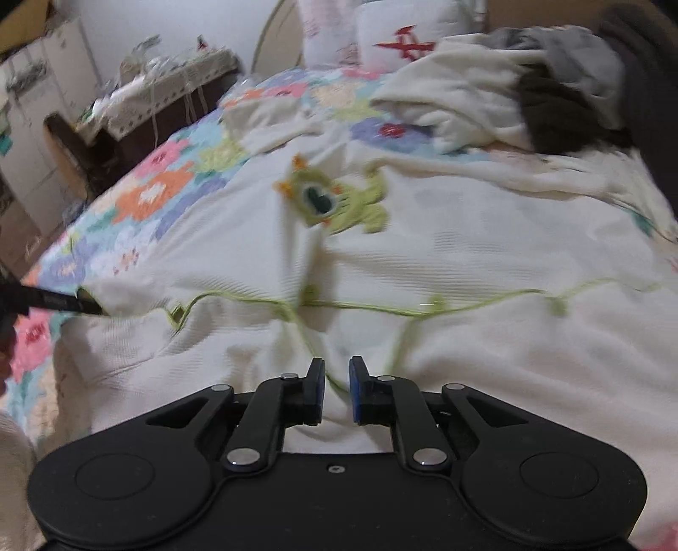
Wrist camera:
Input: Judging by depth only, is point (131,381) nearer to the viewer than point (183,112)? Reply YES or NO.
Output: YES
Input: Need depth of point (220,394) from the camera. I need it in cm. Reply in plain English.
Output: The photo places point (220,394) at a depth of 8.4 cm.
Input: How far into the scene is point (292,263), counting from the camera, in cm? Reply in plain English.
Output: The photo places point (292,263) at a depth of 26.9 cm.
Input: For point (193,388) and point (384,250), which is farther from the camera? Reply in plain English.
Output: In this photo, of point (193,388) and point (384,250), the more distant one is point (384,250).
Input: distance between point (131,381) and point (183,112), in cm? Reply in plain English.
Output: The 3D distance between point (131,381) and point (183,112) comes to 131.6 cm.
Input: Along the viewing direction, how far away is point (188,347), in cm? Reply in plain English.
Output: In camera coordinates, point (188,347) has a depth of 24.4 cm.
